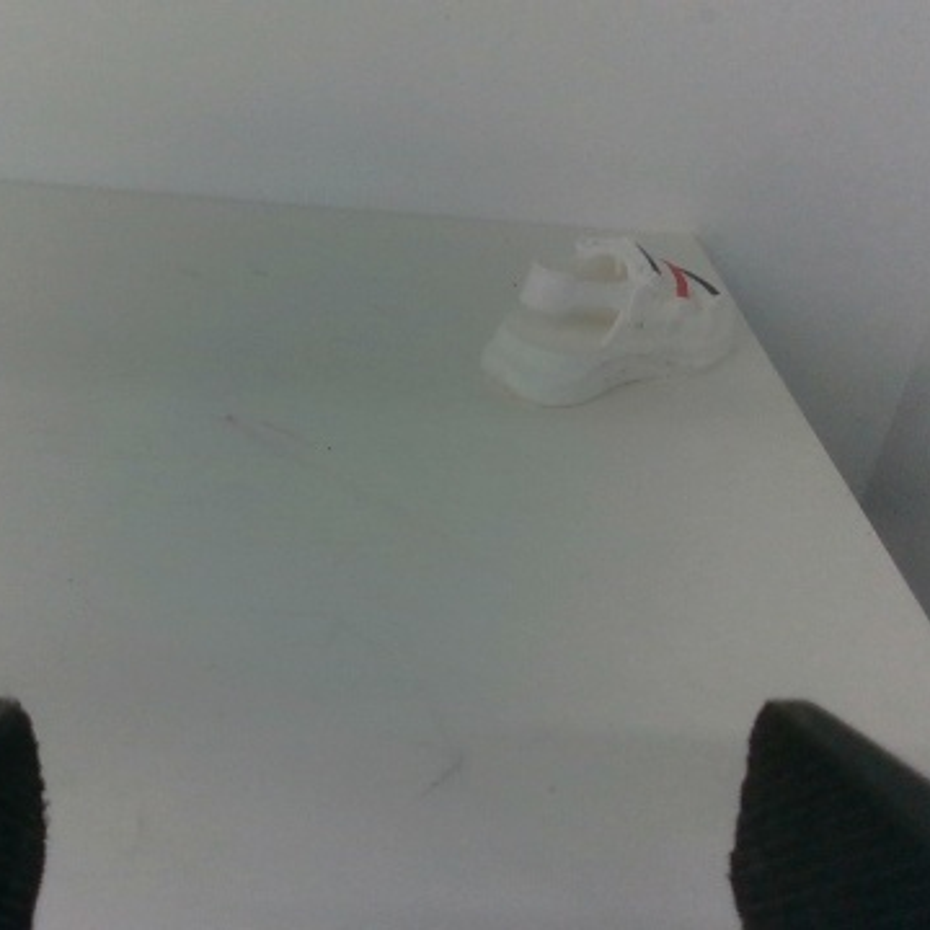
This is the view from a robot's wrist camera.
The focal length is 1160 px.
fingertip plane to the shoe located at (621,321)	362 millimeters
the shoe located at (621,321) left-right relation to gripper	Right
